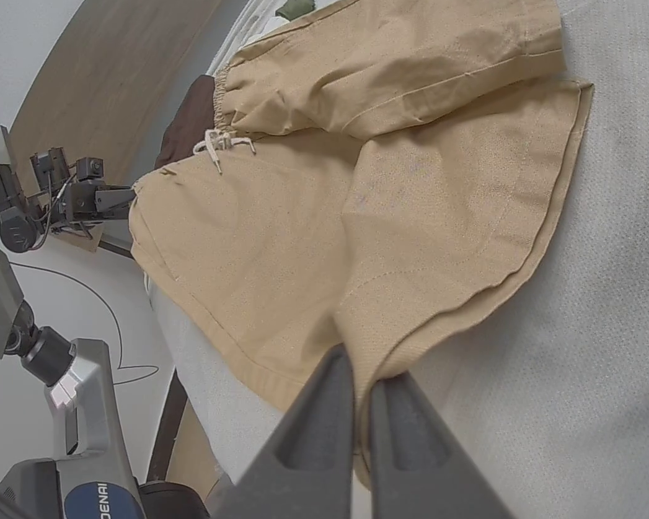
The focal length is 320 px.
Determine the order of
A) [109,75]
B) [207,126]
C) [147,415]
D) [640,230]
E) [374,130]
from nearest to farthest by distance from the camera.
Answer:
1. [640,230]
2. [374,130]
3. [207,126]
4. [109,75]
5. [147,415]

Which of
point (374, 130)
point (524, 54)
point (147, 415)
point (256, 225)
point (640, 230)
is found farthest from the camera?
point (147, 415)

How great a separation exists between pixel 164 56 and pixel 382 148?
102.8 cm

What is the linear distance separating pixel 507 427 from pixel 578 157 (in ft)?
0.44

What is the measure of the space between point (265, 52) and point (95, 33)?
2.573 feet

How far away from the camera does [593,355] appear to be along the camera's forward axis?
108 mm

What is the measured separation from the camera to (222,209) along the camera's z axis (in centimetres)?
30.9

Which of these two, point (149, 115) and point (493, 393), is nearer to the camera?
point (493, 393)

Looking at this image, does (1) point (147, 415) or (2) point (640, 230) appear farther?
(1) point (147, 415)

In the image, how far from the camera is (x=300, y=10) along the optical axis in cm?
42.0

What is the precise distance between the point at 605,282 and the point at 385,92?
0.545ft

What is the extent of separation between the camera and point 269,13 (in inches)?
24.52

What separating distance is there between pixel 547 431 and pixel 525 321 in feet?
0.17

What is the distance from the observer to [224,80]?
42.9 centimetres

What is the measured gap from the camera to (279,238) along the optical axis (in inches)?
10.50

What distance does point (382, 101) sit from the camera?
19.0 cm

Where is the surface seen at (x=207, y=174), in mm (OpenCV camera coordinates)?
(-134, -90, 345)

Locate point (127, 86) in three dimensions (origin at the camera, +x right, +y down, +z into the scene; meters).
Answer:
(-0.635, -0.499, 0.825)

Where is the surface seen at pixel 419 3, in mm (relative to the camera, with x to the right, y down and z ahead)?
(84, -228, 221)

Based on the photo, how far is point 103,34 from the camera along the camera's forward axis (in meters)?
0.73

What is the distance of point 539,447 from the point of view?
11.7cm

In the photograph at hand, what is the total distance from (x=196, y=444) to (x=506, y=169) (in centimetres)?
153.6

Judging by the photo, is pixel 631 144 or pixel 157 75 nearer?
pixel 631 144
